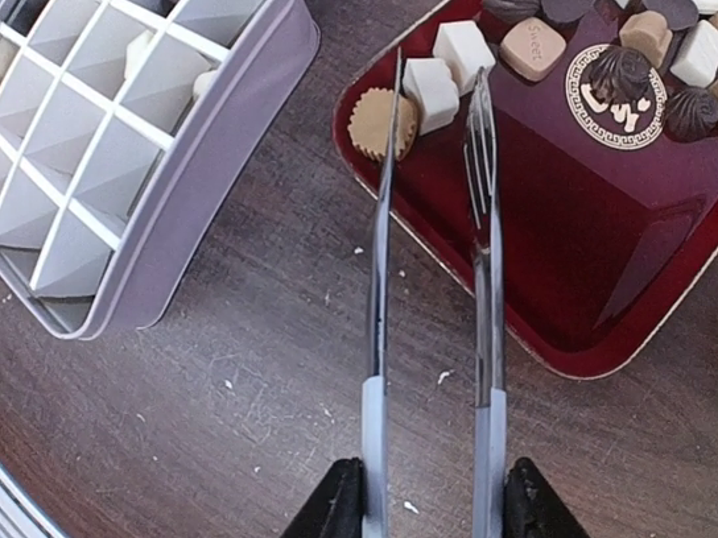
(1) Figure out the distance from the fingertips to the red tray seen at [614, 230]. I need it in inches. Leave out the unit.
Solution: 5.7
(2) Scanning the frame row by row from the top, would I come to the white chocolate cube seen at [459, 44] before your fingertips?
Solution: yes
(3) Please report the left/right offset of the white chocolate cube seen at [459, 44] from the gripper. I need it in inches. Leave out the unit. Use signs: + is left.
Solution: -0.5
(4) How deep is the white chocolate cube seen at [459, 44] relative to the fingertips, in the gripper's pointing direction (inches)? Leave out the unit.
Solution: 5.2
